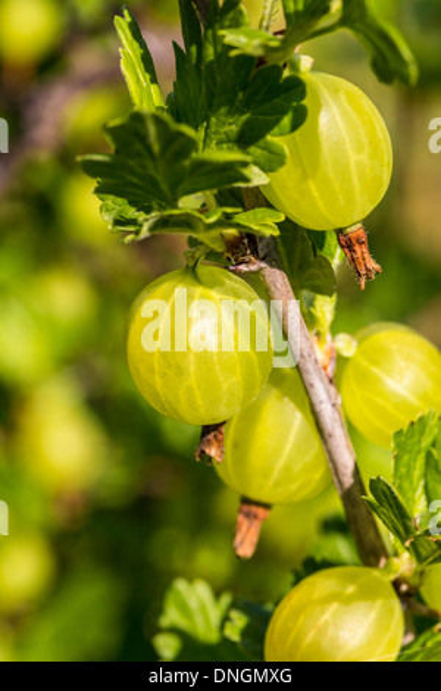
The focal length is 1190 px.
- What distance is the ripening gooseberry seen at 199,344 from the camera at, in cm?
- 14.3 cm
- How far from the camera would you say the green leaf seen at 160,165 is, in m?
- 0.135 m
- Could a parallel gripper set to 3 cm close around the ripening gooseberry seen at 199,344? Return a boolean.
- True
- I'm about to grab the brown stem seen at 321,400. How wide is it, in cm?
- 0.3 cm
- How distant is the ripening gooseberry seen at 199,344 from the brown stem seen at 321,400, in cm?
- 2.2 cm
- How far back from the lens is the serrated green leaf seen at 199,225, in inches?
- 5.6 in
